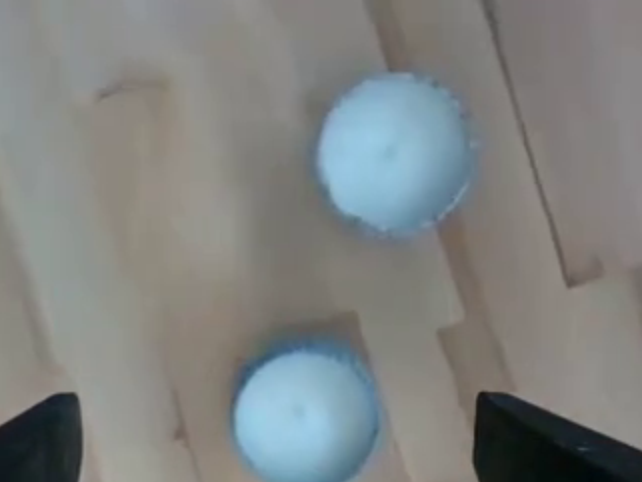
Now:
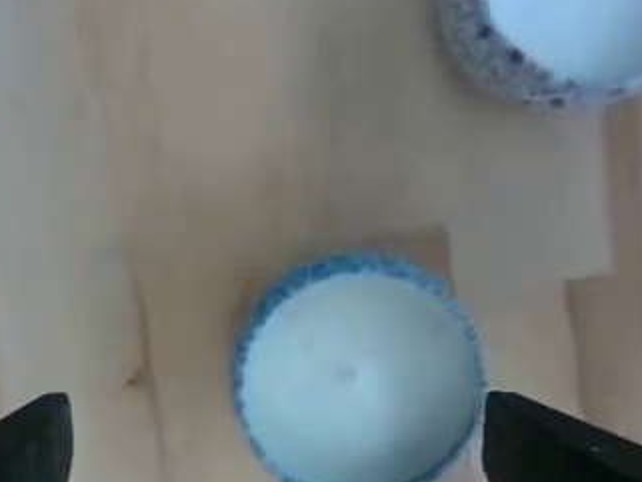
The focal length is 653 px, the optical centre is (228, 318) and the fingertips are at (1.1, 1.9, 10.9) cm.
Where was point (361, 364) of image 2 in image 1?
[307, 403]
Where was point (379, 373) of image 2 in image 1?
[319, 407]
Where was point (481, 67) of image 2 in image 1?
[345, 222]
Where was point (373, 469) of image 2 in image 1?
[326, 469]
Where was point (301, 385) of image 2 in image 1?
[273, 423]
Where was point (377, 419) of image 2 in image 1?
[322, 437]
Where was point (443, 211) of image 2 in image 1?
[349, 303]
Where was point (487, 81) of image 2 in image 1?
[351, 227]
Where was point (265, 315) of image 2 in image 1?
[244, 385]
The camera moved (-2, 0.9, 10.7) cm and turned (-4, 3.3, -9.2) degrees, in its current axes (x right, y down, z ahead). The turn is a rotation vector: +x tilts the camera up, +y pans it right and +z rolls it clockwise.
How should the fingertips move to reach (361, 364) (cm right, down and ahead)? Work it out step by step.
In image 1: (307, 403)
Lens distortion: small
With the camera's turn undone = (307, 403) rotated by (4, -3.3, 9.2) degrees = (258, 365)
Parallax in x = 258 - 361 = -103 px
Pixels from centre = 258 - 228 = 30 px
Depth = (focal length * move right - pixels from centre * move ahead) / parallax = (653 * (-2) - 30 * 10.7) / (-103) = (-1306 - 321) / (-103) = -1627 / (-103) = 15.8 cm
Right of the camera = (x - centre x) * depth / focal length = (361 - 228) * 15.8 / 653 = 3.2 cm
Down from the camera = (y - centre y) * depth / focal length = (364 - 318) * 15.8 / 653 = 1.1 cm
From the fingertips = (right, down, depth) - fingertips = (3.2, 1.1, 15.8) - (1.1, 1.9, 10.9) = (2.1, -0.8, 4.9) cm
If I closed now, would that point be between the fingertips? no
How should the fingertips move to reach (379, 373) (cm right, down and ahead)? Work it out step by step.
In image 1: (319, 407)
Lens distortion: small
With the camera's turn undone = (319, 407) rotated by (4, -3.3, 9.2) degrees = (269, 371)
Parallax in x = 269 - 379 = -110 px
Pixels from centre = 269 - 228 = 41 px
Depth = (focal length * move right - pixels from centre * move ahead) / parallax = (653 * (-2) - 41 * 10.7) / (-110) = (-1306 - 438.7) / (-110) = -1744.7 / (-110) = 15.9 cm
Right of the camera = (x - centre x) * depth / focal length = (379 - 228) * 15.9 / 653 = 3.7 cm
Down from the camera = (y - centre y) * depth / focal length = (373 - 318) * 15.9 / 653 = 1.3 cm
From the fingertips = (right, down, depth) - fingertips = (3.7, 1.3, 15.9) - (1.1, 1.9, 10.9) = (2.6, -0.6, 5.0) cm
If I closed now, would that point be between the fingertips? no
